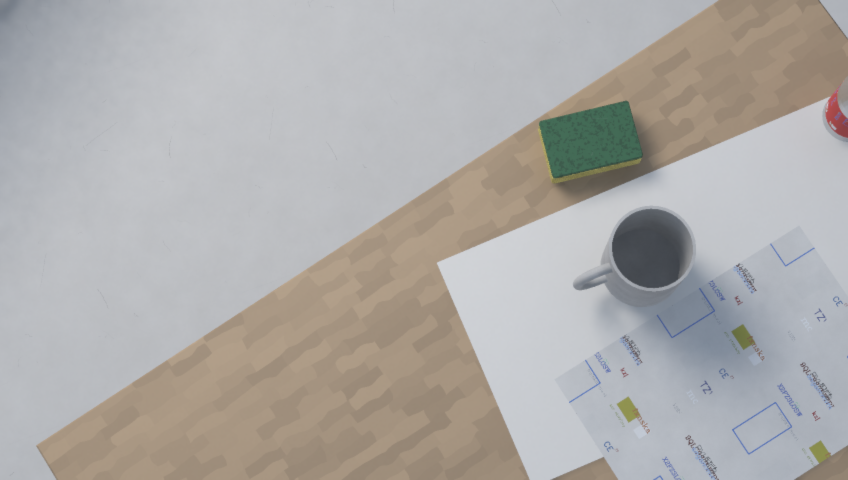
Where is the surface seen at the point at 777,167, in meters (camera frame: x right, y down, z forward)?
(0.364, -0.075, 1.617)

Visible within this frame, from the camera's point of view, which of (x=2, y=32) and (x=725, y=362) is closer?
(x=725, y=362)

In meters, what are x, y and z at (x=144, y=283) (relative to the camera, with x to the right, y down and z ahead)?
(-0.410, 0.064, 2.302)

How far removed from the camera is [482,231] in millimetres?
1618

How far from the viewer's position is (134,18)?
2376mm

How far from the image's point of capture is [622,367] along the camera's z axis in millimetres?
1586

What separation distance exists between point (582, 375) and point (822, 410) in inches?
9.51

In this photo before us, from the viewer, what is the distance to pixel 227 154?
2332 millimetres

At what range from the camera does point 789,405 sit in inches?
61.91

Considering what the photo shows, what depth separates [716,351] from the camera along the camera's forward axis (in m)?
1.585

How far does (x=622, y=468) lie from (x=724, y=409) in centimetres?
11.9

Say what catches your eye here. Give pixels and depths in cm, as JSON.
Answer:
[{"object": "mug", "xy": [644, 257], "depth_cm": 160.1}]

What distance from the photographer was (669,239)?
1595 millimetres

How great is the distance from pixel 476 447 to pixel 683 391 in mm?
216

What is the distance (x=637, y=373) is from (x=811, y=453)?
0.619ft

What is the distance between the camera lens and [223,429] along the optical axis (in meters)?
1.591

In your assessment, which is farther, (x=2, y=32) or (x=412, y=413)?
(x=2, y=32)
